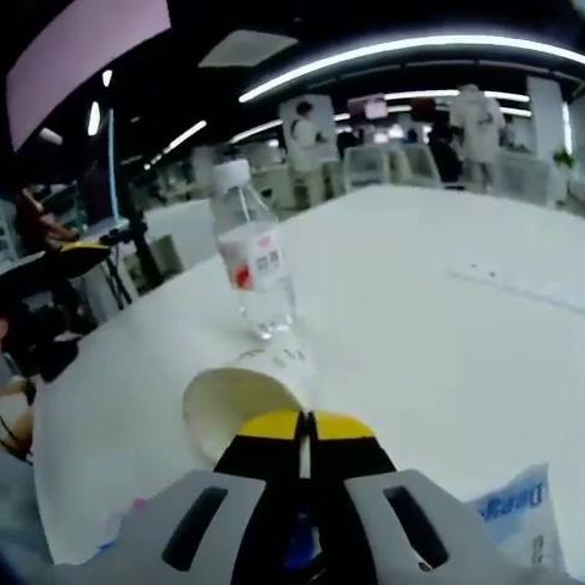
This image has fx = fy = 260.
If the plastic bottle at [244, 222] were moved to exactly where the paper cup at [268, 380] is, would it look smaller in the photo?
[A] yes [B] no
[B] no

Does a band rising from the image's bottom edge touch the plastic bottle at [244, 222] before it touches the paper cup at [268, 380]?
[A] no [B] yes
[A] no

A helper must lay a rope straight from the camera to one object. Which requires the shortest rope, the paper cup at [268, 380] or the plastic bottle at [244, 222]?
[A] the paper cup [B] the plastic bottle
[A] the paper cup

